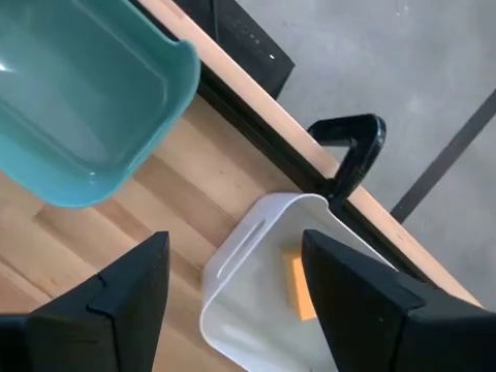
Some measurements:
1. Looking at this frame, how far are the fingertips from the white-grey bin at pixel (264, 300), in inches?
10.3
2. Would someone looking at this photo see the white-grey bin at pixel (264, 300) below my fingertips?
yes
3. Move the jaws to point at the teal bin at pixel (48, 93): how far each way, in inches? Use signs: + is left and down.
5.8, -1.2
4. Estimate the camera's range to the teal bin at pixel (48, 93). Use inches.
11.3
